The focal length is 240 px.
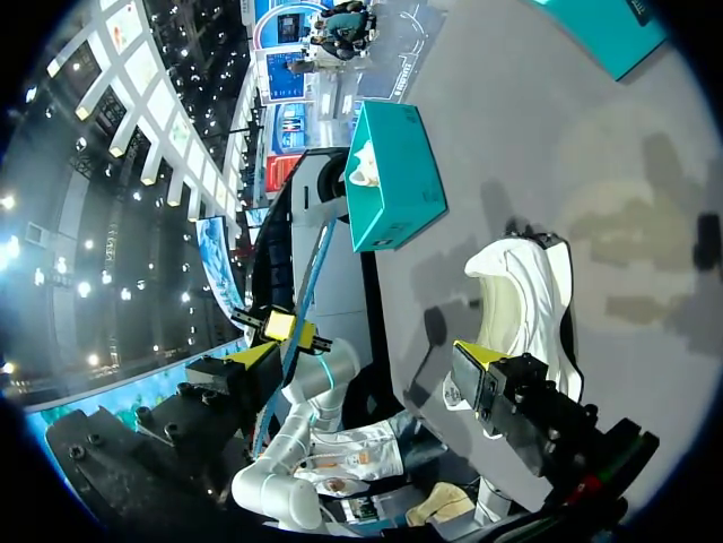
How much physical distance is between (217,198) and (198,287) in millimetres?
2679

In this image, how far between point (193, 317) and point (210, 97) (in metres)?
6.700

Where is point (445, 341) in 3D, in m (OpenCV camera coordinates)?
(0.188, 0.190, 0.525)

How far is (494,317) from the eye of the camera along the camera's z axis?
25.7 centimetres

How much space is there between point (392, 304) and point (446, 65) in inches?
31.36

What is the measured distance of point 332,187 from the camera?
9.520 ft

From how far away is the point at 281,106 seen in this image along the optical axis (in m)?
6.212

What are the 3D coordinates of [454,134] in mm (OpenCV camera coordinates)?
(171, -246, 396)

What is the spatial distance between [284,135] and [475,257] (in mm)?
7413

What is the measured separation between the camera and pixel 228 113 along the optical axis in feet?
18.482

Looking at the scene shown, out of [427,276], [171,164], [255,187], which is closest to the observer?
[427,276]

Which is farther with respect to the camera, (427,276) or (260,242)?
(260,242)

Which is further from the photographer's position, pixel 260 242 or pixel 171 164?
pixel 171 164

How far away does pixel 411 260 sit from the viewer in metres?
0.687

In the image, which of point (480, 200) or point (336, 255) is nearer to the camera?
point (480, 200)

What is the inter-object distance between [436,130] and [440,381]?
60.9 centimetres

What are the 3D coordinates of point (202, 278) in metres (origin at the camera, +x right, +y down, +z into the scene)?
(-4.518, 0.496, 5.488)

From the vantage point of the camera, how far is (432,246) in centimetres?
56.0

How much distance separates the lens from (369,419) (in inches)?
96.83

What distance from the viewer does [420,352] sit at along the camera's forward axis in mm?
664

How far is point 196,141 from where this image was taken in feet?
16.422

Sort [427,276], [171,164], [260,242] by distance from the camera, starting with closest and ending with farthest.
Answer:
[427,276]
[260,242]
[171,164]

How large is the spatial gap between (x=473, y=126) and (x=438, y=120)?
0.126 metres
